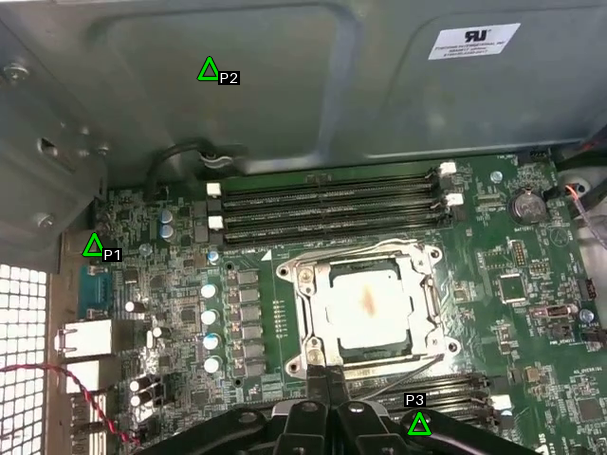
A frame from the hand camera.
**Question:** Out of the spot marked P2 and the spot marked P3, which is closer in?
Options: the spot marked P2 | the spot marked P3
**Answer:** the spot marked P3

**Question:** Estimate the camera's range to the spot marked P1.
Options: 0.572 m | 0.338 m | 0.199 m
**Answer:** 0.199 m

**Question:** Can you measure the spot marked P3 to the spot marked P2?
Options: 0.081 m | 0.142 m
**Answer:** 0.142 m

